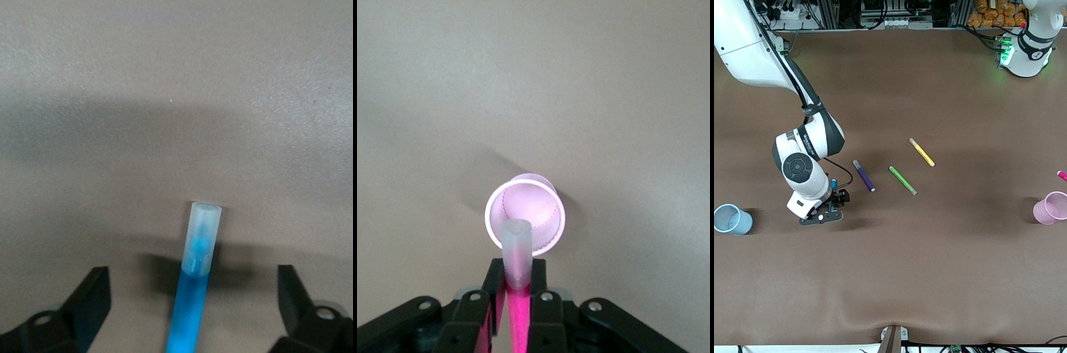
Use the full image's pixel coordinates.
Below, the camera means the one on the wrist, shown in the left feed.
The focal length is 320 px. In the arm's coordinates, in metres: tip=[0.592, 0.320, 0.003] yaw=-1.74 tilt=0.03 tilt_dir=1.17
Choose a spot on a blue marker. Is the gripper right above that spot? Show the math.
Blue marker: pixel (195, 281)
Where the gripper would land: (194, 273)
Offset right in the picture: about 0.001 m
Offset up in the picture: about -0.001 m
Picture right, in the arm's axes = (cos(yaw), sin(yaw)) = (cos(-1.74), sin(-1.74)) = (-0.168, -0.986)
Picture up, in the arm's axes = (-sin(yaw), cos(yaw)) = (0.986, -0.168)
Move = offset right * picture right + offset up * picture up = 0.001 * (-0.168, -0.986) + (-0.001) * (0.986, -0.168) = (-0.001, -0.001) m
Goal = tip + move = (0.592, 0.320) + (-0.001, -0.001) = (0.591, 0.319) m
Distance to move = sqrt((-0.001)^2 + (-0.001)^2) = 0.001 m
Lined up (within 0.02 m)? 0.001 < 0.02, so yes
